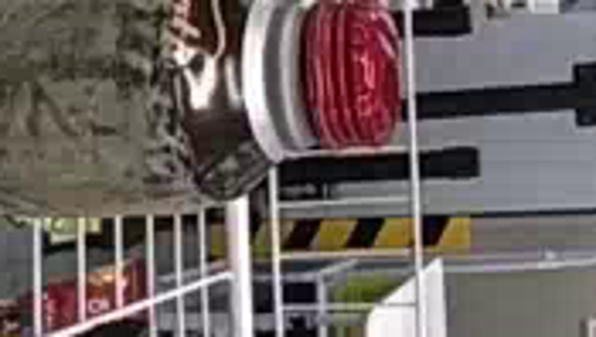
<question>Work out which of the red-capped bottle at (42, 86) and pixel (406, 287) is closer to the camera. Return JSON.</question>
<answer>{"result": "red-capped bottle at (42, 86)"}</answer>
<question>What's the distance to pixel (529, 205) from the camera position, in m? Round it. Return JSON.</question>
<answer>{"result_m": 2.0}</answer>
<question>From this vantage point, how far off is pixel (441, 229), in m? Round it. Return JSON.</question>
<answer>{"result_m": 2.0}</answer>
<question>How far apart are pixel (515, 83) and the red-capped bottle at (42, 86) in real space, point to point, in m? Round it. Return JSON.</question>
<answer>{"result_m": 1.9}</answer>
